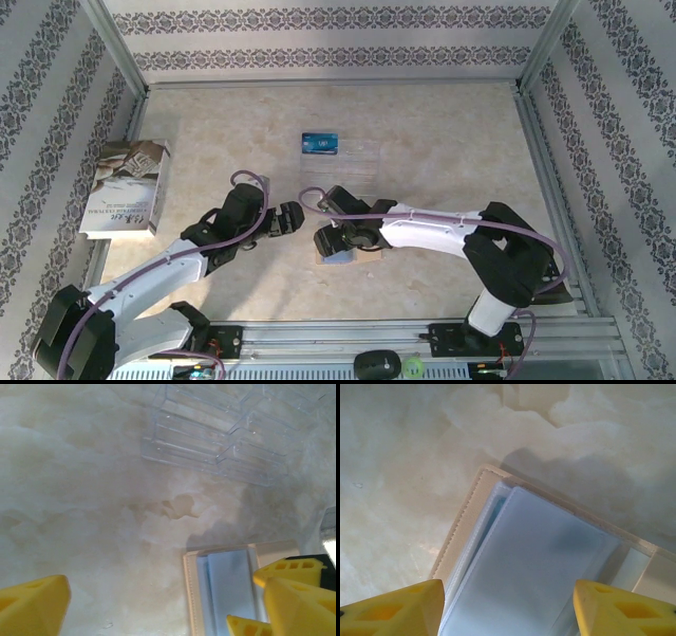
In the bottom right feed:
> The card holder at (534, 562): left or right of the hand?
That's right.
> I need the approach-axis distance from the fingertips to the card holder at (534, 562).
Roughly 1.9cm ahead of the tips.
